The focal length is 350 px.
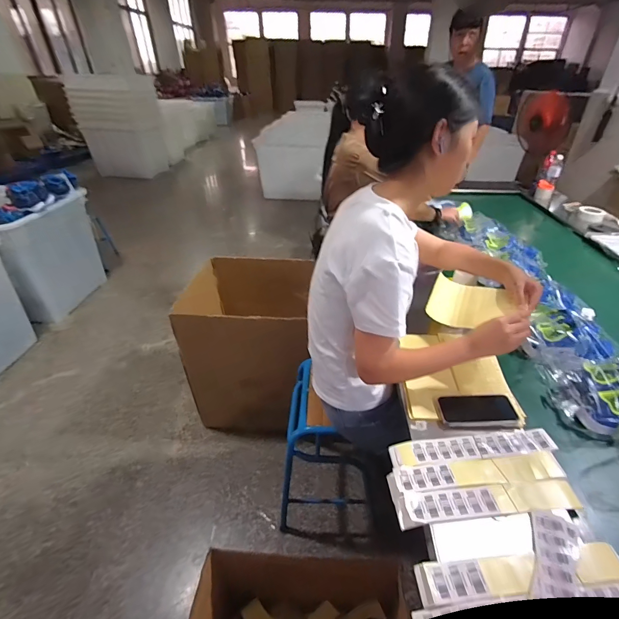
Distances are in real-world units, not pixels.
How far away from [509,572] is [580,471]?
29.1cm

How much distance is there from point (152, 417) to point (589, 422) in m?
1.56

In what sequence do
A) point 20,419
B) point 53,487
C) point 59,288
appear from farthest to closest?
point 59,288, point 20,419, point 53,487

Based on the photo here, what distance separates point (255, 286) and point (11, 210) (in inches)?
57.01

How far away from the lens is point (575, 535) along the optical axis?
1.663 ft

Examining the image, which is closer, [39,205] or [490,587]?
[490,587]

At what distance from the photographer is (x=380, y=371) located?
2.377 feet

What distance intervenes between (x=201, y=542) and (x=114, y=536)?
0.29m

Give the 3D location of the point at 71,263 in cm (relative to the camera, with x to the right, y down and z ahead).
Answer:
(-142.9, -27.1, 223.1)

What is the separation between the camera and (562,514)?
549 mm

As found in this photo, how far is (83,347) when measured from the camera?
1928 millimetres

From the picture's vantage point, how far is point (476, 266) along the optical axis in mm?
885

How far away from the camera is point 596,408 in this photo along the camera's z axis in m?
0.68

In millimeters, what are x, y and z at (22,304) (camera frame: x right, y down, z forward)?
(-1489, -18, 1927)

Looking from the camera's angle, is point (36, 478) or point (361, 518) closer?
point (361, 518)

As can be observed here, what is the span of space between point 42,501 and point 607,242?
7.818 feet

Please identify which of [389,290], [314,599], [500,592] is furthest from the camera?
[314,599]

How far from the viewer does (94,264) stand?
2400 mm

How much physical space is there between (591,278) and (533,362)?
79.4 centimetres

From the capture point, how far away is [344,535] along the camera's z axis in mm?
1116

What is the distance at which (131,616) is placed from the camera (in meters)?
1.00

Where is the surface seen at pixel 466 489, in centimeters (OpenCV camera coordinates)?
(27.8, 31.9, 58.7)

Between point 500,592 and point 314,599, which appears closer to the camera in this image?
point 500,592
